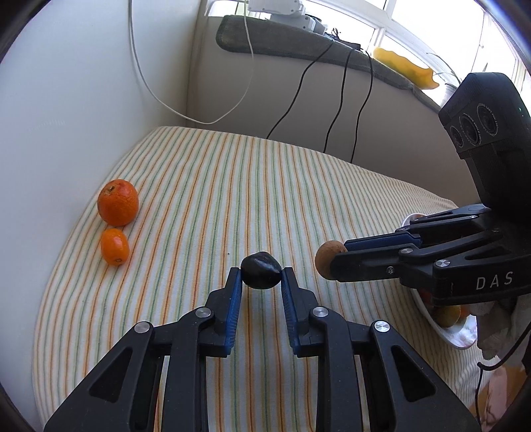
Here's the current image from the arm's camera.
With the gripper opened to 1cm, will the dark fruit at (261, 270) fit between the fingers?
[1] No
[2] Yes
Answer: [1] No
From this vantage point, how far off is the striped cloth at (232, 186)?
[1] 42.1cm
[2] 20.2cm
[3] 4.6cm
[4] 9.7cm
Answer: [2] 20.2cm
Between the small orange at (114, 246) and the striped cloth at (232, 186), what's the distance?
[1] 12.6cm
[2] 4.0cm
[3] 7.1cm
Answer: [1] 12.6cm
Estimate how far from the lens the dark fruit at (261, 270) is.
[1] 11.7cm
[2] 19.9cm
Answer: [1] 11.7cm
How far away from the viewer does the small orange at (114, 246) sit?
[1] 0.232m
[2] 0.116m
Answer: [2] 0.116m
